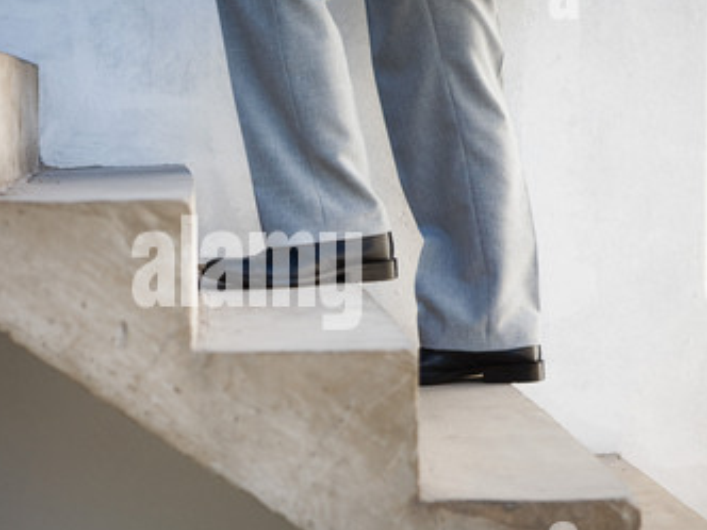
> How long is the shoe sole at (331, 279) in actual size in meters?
0.28
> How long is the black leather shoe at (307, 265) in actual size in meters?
0.28
